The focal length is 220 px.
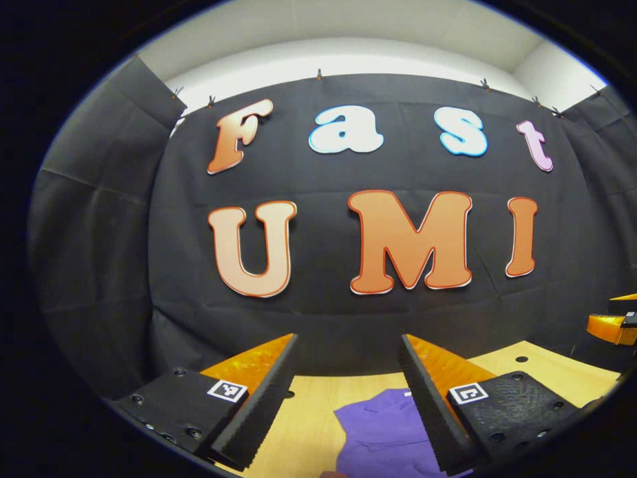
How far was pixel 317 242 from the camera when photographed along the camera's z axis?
644 millimetres

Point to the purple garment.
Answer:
(381, 434)

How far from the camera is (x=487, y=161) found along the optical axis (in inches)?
20.15

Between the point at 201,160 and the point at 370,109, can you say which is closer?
the point at 370,109

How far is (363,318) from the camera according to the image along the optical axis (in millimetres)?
629

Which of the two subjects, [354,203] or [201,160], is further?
[201,160]

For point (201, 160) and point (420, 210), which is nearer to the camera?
point (420, 210)

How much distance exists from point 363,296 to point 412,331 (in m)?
0.226

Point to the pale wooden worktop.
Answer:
(310,411)

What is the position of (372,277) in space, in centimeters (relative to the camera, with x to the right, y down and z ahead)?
(15.3, 12.6, 60.1)

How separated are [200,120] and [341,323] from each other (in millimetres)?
1146

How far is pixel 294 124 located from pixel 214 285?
705mm

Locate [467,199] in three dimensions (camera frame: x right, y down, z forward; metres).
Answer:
(0.439, -0.143, 0.530)

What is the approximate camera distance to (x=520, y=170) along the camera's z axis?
1.585 feet

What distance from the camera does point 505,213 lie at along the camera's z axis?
503mm

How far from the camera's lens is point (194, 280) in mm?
705

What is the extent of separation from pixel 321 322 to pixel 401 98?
918mm

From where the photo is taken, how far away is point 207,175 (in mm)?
736

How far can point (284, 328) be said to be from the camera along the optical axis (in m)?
0.667
